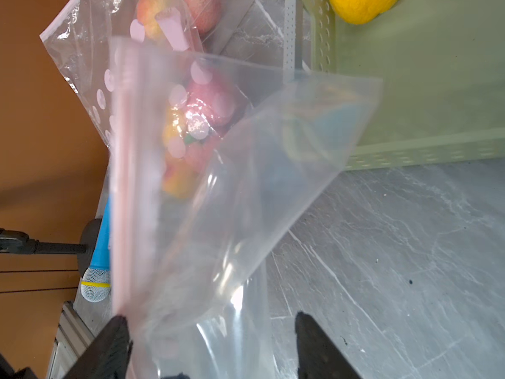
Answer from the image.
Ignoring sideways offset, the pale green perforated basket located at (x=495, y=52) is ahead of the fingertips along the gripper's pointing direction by 16.6 centimetres.
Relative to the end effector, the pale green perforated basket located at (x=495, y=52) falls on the right.
